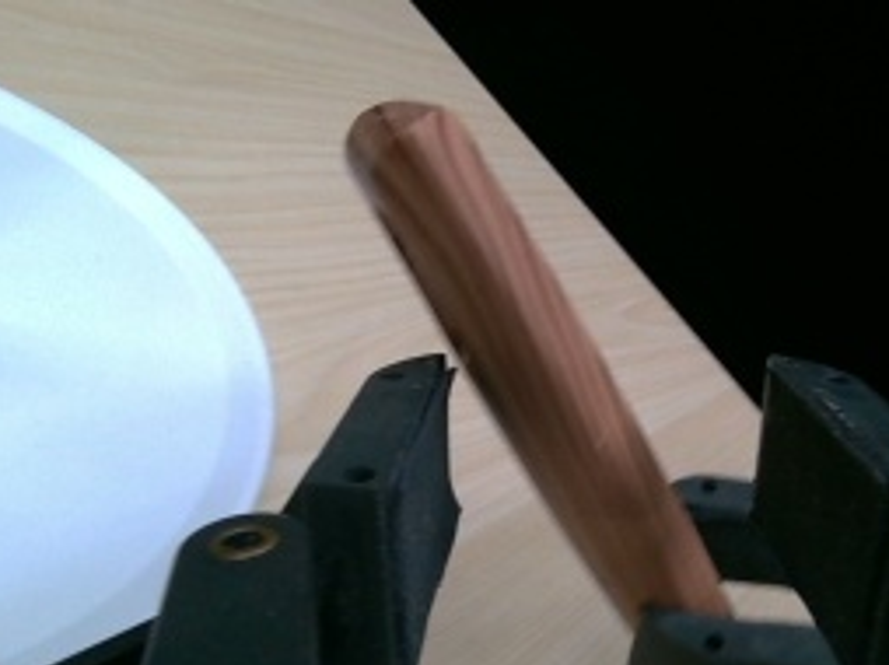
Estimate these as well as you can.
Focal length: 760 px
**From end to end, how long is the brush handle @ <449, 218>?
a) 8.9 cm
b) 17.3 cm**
a) 8.9 cm

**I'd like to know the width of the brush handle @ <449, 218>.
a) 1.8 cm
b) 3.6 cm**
a) 1.8 cm

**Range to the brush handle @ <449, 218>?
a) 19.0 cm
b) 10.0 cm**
b) 10.0 cm

